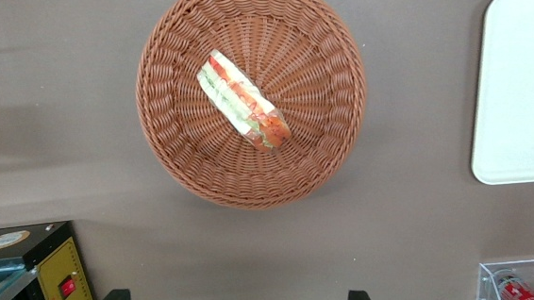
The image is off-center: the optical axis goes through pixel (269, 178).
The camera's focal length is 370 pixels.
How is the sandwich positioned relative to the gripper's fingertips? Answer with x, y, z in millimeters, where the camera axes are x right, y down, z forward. (-17, -139, 249)
